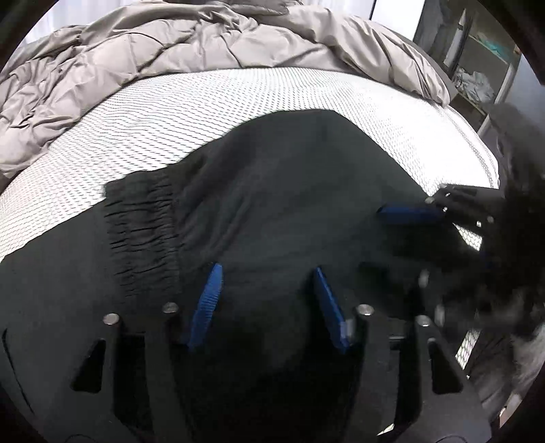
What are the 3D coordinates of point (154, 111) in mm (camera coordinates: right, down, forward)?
(-168, -159, 254)

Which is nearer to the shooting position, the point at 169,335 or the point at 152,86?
the point at 169,335

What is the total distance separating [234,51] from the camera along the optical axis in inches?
14.46

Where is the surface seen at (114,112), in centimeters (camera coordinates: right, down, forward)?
(-25.5, -17.4, 25.2)

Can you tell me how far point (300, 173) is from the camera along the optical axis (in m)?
0.169

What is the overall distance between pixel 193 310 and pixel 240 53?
1.666ft

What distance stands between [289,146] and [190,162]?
89 mm

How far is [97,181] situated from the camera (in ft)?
0.567

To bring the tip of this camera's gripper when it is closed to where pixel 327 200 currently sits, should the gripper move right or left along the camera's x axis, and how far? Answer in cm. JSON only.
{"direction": "right", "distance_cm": 4.8}

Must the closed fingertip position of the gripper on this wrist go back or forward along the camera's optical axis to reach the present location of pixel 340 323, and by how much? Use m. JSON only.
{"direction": "back", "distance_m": 0.058}

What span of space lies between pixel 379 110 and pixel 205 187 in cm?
37.6

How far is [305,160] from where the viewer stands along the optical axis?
177 mm

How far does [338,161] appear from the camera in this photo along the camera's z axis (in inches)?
7.14

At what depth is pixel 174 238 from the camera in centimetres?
13.8

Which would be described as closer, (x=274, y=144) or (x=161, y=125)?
(x=274, y=144)

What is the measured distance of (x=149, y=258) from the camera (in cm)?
13.0

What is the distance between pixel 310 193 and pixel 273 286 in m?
0.077

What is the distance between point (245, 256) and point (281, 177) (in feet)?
0.229

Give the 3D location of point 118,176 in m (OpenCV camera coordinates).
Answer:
(-0.158, -0.043, 0.181)

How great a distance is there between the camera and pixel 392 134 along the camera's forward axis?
289 mm

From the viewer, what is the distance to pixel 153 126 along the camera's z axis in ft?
0.766

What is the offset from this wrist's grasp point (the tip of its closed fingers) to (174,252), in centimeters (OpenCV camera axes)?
(-6.3, -1.0, 0.4)

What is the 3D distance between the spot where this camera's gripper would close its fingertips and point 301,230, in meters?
0.038

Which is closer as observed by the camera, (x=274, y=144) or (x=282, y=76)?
(x=274, y=144)

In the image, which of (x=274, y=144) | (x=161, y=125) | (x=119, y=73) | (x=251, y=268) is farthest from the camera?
(x=119, y=73)

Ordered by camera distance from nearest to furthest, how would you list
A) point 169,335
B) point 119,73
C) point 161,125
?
point 169,335 < point 161,125 < point 119,73

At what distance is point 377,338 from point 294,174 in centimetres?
13.5
